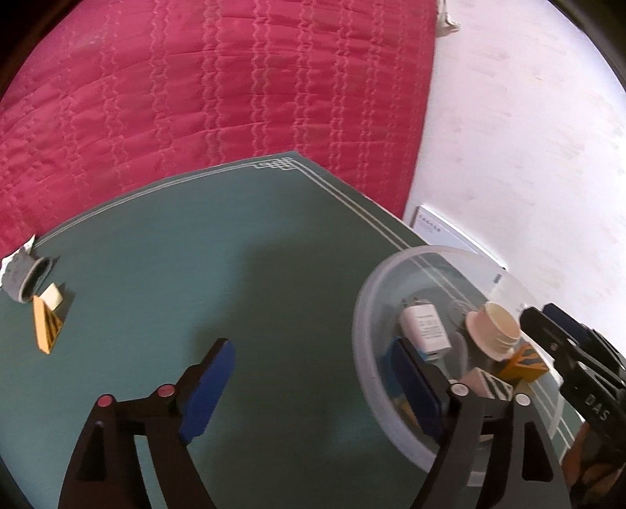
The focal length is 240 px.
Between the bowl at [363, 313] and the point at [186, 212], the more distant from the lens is the point at [186, 212].
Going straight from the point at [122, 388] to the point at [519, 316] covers 39 centimetres.
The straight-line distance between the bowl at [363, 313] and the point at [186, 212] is 28 centimetres.
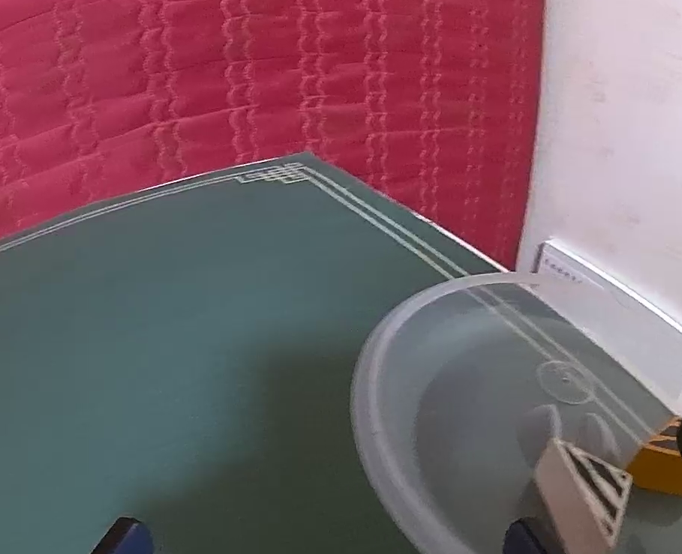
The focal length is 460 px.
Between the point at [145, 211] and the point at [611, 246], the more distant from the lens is the point at [611, 246].
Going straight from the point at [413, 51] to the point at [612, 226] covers 48 centimetres.
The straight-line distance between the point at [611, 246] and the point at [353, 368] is 75 centimetres.
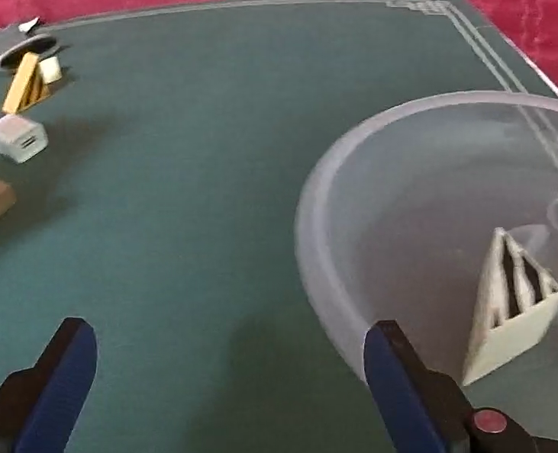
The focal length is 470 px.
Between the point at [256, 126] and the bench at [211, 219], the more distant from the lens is the point at [256, 126].
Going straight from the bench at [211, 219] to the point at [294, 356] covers 9 centimetres.
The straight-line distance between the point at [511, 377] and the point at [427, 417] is 10 centimetres.
